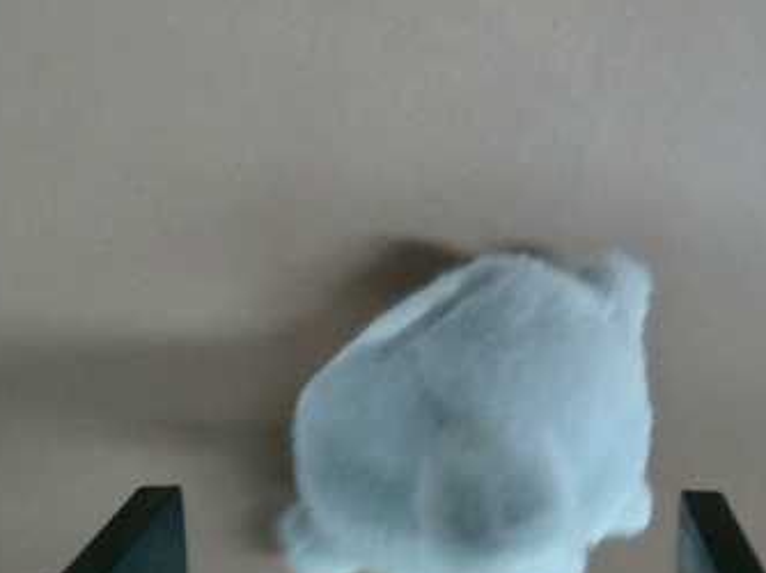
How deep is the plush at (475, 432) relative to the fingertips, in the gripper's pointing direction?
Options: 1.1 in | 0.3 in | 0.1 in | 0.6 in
1.1 in
